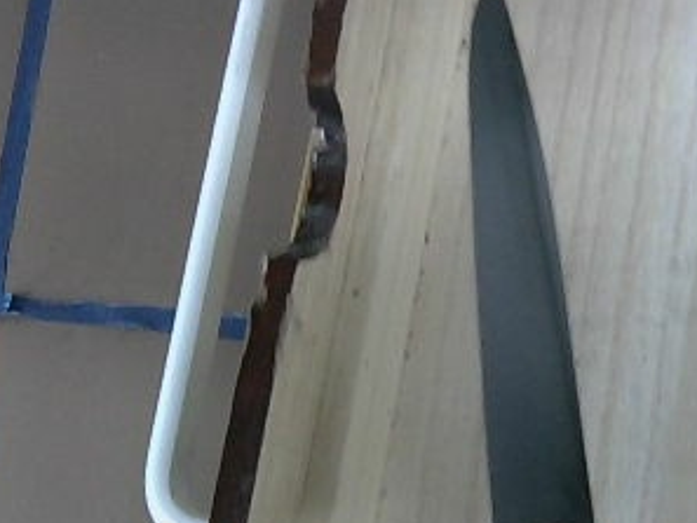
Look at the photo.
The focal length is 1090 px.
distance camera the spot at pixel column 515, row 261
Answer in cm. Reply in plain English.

Relative to the camera, the spot at pixel column 515, row 261 sits at a depth of 16.3 centimeters.

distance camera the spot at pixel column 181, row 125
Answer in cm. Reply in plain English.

Relative to the camera, the spot at pixel column 181, row 125 sits at a depth of 43.6 centimeters.

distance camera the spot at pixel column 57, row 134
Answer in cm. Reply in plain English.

Relative to the camera, the spot at pixel column 57, row 134 sits at a depth of 44.4 centimeters.

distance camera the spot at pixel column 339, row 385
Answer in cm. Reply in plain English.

Relative to the camera, the spot at pixel column 339, row 385 sits at a depth of 25.5 centimeters.

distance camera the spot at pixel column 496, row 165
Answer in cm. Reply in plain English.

Relative to the camera, the spot at pixel column 496, row 165 sits at a depth of 17.1 centimeters.

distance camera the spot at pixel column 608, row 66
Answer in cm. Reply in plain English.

Relative to the camera, the spot at pixel column 608, row 66 sits at a depth of 27.3 centimeters.

